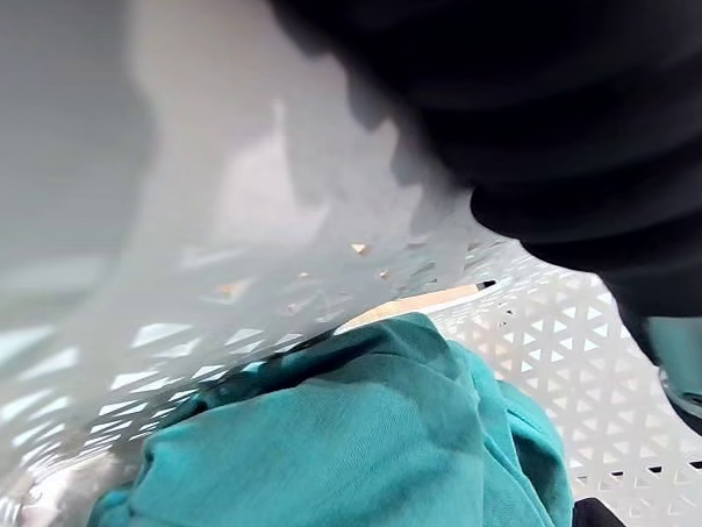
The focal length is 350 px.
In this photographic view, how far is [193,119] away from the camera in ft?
0.107

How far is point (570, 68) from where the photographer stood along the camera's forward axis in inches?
1.40

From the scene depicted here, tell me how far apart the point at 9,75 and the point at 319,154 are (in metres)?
0.027

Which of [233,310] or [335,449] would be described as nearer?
[233,310]

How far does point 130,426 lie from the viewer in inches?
4.23

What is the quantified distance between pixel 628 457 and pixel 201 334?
0.714 feet

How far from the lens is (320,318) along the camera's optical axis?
9.6 centimetres

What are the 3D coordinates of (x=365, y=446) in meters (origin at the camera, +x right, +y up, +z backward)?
(0.004, -0.049, -0.092)

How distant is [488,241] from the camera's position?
0.332ft

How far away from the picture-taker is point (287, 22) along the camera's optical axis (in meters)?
0.030

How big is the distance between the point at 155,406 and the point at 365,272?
7.5 centimetres

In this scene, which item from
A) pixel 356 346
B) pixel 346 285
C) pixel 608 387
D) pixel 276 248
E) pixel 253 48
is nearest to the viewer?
pixel 253 48

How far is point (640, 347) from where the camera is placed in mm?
70

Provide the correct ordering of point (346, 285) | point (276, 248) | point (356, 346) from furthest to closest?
point (356, 346) > point (346, 285) > point (276, 248)

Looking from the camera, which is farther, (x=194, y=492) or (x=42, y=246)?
(x=194, y=492)

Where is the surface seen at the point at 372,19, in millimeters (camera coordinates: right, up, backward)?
(2, 23, -35)

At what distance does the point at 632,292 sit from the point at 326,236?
2.20 inches

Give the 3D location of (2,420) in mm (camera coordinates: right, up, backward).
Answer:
(-62, -28, -61)

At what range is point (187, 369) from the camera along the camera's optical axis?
87mm

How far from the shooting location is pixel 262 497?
0.085 m

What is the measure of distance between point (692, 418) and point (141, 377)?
0.405 feet

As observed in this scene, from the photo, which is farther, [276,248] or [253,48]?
[276,248]
